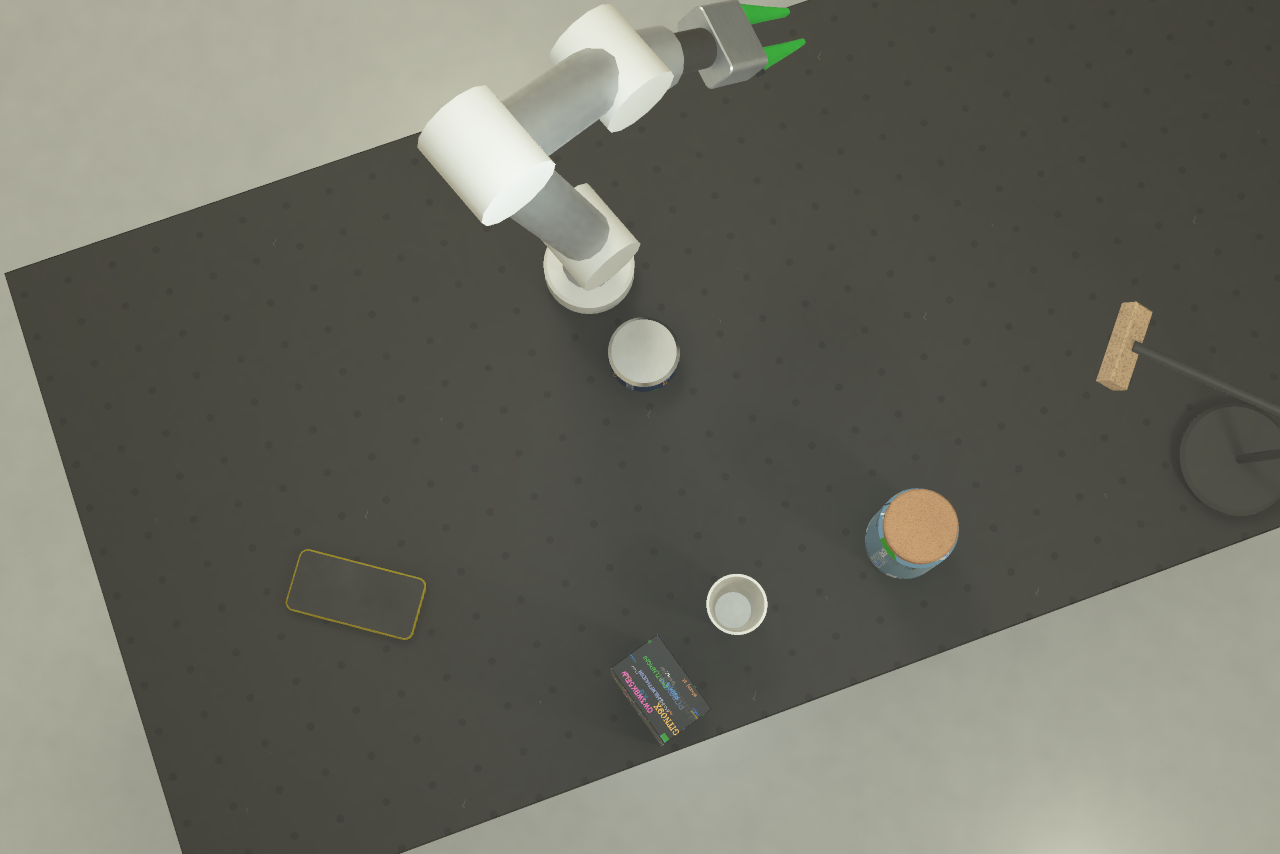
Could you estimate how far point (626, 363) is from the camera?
6.809 ft

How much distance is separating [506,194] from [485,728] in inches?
29.55

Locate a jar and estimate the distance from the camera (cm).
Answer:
(912, 533), 193.7 cm

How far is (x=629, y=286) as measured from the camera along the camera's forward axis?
210.9cm

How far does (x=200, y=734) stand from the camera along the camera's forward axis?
2.02 m

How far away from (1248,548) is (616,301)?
1313 mm

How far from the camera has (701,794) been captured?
2.78m

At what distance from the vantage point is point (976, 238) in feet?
7.04

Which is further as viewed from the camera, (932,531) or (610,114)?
(932,531)

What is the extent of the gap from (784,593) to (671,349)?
0.32 metres

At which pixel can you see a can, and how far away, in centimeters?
(643, 354), 207.8 centimeters

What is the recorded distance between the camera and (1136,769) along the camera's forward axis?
279.3 cm

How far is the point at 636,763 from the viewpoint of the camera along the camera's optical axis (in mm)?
2021

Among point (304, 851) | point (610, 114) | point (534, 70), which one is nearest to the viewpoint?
point (610, 114)

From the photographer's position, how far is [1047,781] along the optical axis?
2.79 meters

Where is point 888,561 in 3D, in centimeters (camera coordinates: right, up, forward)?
(27.9, -15.1, 198.3)

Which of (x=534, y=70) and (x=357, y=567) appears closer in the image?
(x=357, y=567)

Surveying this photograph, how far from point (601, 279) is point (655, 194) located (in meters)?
0.20

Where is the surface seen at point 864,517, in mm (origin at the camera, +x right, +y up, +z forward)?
(264, -107, 2078)
